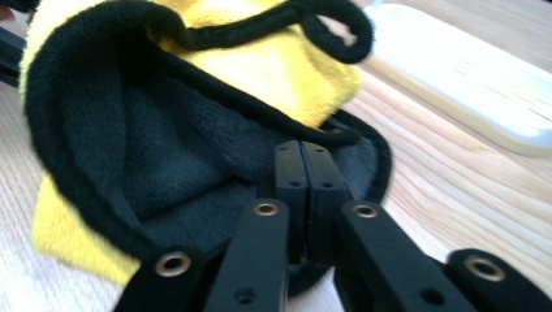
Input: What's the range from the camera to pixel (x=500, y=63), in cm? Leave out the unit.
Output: 21.0
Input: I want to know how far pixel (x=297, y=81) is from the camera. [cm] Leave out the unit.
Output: 15.4
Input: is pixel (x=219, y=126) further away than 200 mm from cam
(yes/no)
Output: No.
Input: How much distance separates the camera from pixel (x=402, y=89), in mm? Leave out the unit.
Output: 211
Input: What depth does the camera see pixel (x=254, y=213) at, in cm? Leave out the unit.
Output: 6.9
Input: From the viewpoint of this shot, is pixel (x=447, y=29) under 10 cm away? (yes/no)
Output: No.
